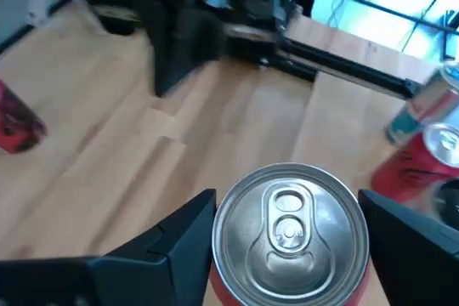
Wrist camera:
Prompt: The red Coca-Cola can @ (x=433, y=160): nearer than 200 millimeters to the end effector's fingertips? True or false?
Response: false

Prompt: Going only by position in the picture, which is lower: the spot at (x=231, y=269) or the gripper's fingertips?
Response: In the picture, the spot at (x=231, y=269) appears lower than the gripper's fingertips.

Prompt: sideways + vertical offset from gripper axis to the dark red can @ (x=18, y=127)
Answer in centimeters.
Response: To center the dark red can @ (x=18, y=127) on the tool axis, the gripper moves 33.7 centimeters left and 3.7 centimeters down.

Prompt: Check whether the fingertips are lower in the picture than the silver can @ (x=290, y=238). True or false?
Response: False.

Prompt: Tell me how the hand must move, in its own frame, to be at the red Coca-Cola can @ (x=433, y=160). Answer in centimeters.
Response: The gripper should go 16.2 centimeters right, 5.0 centimeters down and 16.9 centimeters forward.

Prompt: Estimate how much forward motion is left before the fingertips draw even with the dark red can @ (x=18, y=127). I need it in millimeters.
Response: Approx. 248 millimeters.

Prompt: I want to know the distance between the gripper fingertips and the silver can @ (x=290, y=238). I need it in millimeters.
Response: 21 millimeters away.

